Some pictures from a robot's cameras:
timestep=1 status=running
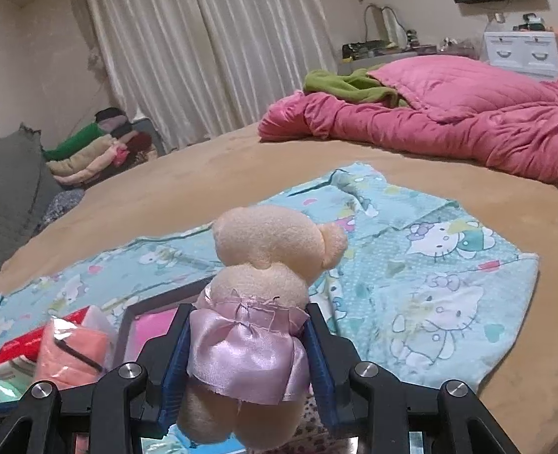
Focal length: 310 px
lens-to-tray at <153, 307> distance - 38.3 cm
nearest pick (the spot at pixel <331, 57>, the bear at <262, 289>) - The bear at <262, 289>
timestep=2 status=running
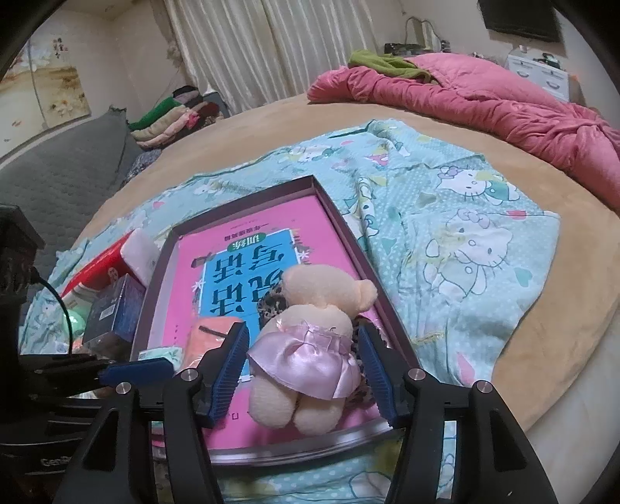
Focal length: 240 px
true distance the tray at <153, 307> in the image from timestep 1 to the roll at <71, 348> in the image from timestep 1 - 24.4 cm
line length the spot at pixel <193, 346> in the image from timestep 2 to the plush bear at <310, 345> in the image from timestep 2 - 12.4 cm
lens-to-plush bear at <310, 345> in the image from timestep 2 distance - 9.9 cm
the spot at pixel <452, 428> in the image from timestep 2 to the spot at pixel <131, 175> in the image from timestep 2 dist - 165.5 cm
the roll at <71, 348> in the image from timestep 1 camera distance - 14.5 cm
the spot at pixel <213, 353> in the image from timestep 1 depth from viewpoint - 9.0 cm
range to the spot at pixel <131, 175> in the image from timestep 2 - 109.7 cm
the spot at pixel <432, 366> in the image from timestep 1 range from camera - 22.3 cm
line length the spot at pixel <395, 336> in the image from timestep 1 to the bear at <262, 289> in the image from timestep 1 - 20.6 cm
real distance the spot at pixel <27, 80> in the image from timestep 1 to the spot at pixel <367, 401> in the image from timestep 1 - 314.0 cm
